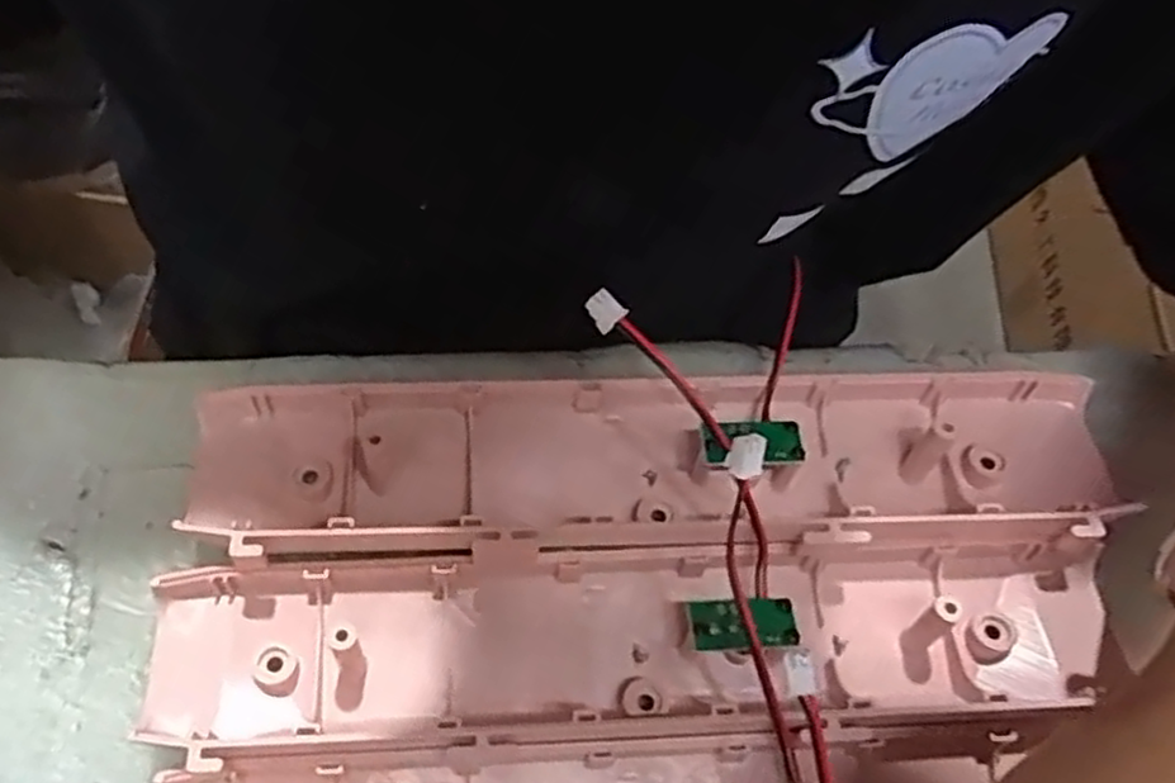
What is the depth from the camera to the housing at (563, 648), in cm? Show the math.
Edges: (153, 660), (1106, 611)
True size across the line of sight ≈ 27.1 cm
Size in the image = √((1106 − 153)² + (660 − 611)²) = 954 px
Focal length ≈ 900 px
Distance = focal length × true size ÷ size in the image = 900 × 27.1 ÷ 954 = 25.6 cm
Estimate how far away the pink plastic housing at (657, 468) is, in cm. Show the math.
Edges: (187, 480), (1102, 455)
True size across the line of sight ≈ 27.7 cm
Size in the image = √((1102 − 187)² + (480 − 455)²) = 915 px
Distance = focal length × true size ÷ size in the image = 900 × 27.7 ÷ 915 = 27.2 cm
